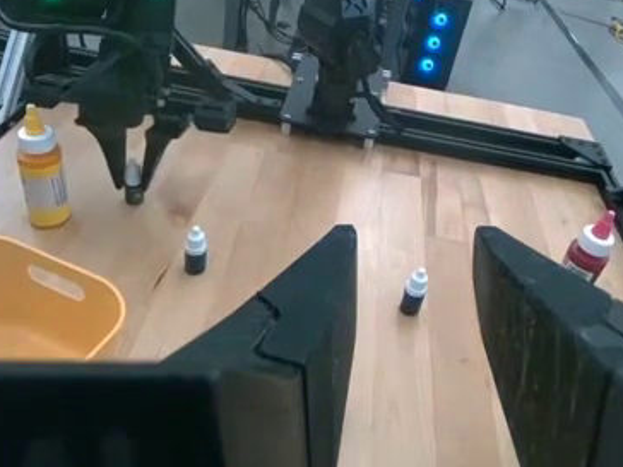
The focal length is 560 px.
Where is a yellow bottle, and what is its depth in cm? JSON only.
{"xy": [38, 147], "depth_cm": 46.0}
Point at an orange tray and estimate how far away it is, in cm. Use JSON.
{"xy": [14, 307], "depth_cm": 40.5}
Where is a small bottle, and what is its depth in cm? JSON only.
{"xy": [589, 248], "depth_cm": 48.8}
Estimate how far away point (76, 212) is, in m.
0.528
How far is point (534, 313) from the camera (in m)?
0.075
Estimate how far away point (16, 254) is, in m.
0.383
